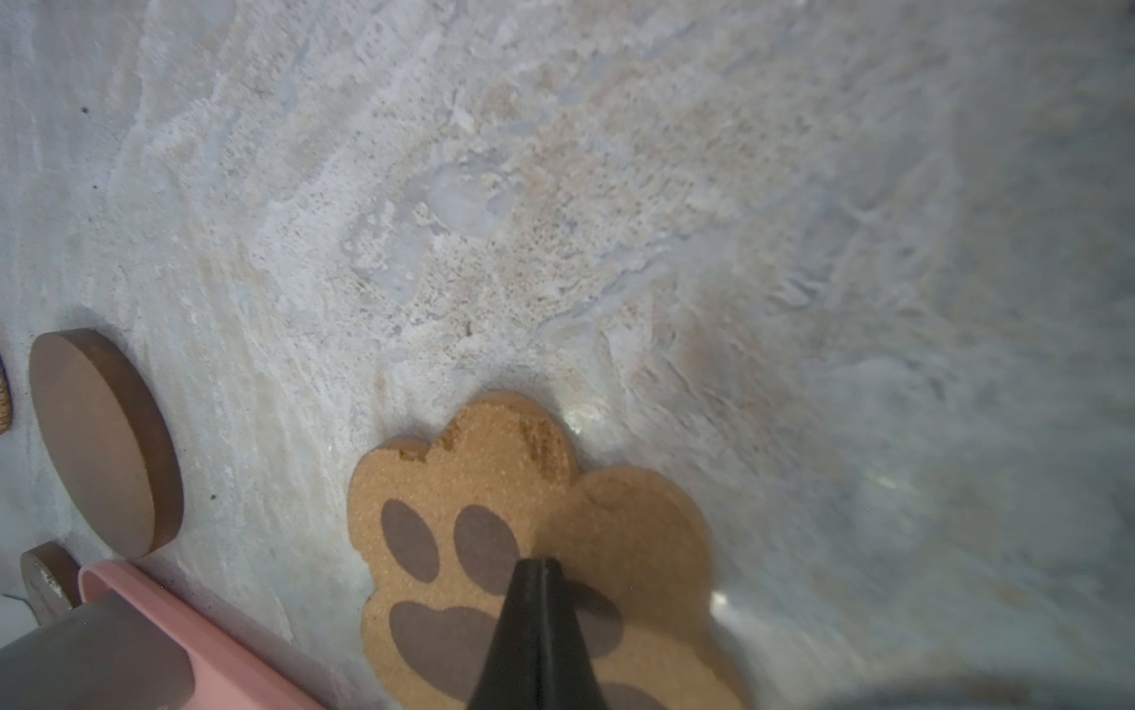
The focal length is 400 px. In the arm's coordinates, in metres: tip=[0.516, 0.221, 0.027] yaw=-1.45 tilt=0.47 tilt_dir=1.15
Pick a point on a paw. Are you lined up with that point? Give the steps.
Paw: pixel (459, 506)
Where the gripper would land: (548, 553)
Error right in the picture ≈ -0.023 m
Error up in the picture ≈ 0.011 m
Picture right, in the arm's axes = (cos(yaw), sin(yaw)) = (cos(-1.45), sin(-1.45)) = (0.121, -0.993)
Picture up, in the arm's axes = (-sin(yaw), cos(yaw)) = (0.993, 0.121)
Move = error right × picture right + error up × picture up = -0.023 × (0.121, -0.993) + 0.011 × (0.993, 0.121) = (0.008, 0.024) m
Goal = tip + move = (0.516, 0.221) + (0.008, 0.024) = (0.524, 0.245) m
Length of the move = √(0.008² + 0.024²) = 0.025 m
Lined up (within 0.02 m)? 0.025 ≥ 0.02, so no
